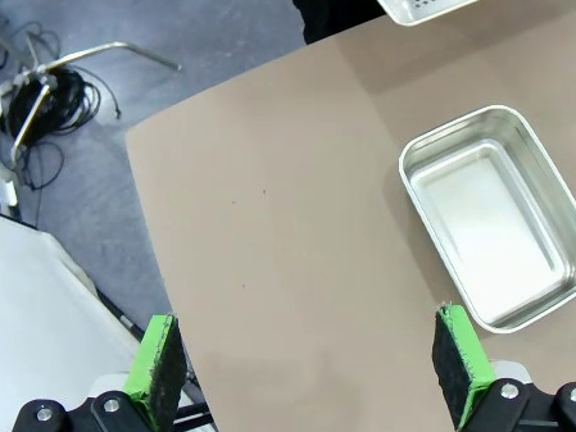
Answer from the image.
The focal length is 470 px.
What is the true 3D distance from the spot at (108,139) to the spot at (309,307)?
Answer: distance from the spot at (108,139) to the spot at (309,307) is roughly 1353 mm
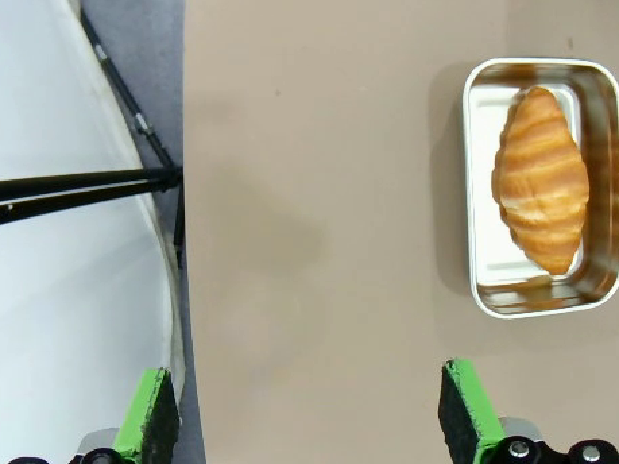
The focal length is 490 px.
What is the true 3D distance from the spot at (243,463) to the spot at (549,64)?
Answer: distance from the spot at (243,463) to the spot at (549,64) is roughly 429 mm
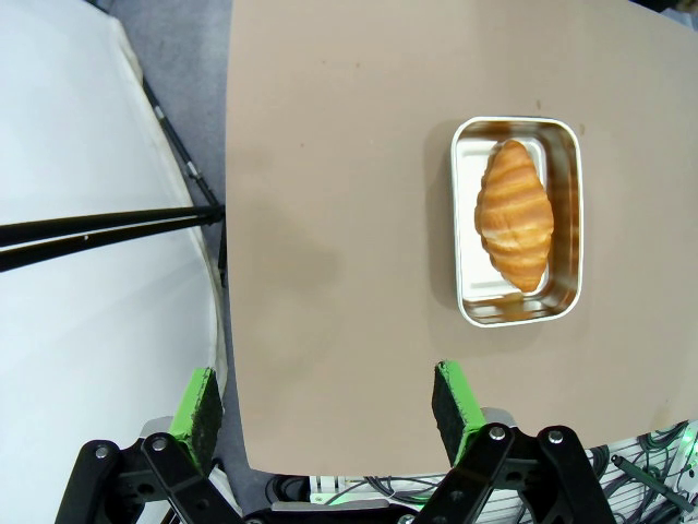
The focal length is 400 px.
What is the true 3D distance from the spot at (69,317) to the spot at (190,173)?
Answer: distance from the spot at (69,317) to the spot at (190,173) is roughly 669 mm
